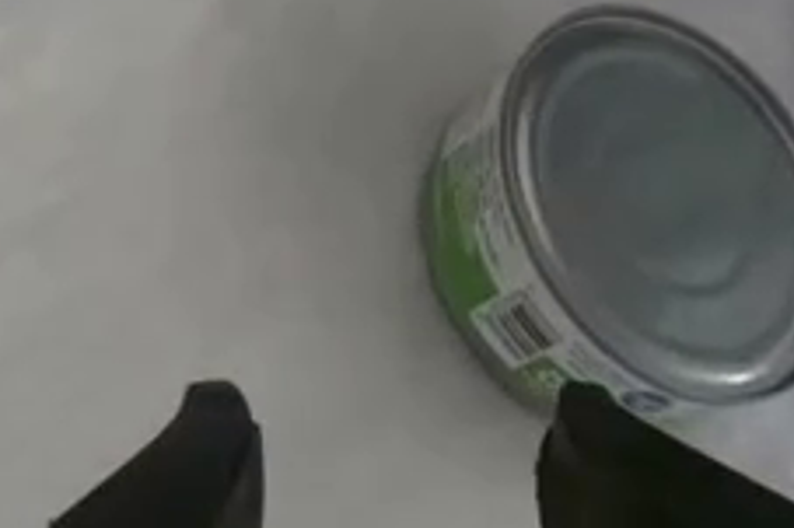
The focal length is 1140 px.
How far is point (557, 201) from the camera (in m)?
0.210
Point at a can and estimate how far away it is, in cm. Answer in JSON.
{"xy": [634, 222], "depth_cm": 21.7}
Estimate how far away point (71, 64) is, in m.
0.213
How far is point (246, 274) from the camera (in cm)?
21.2
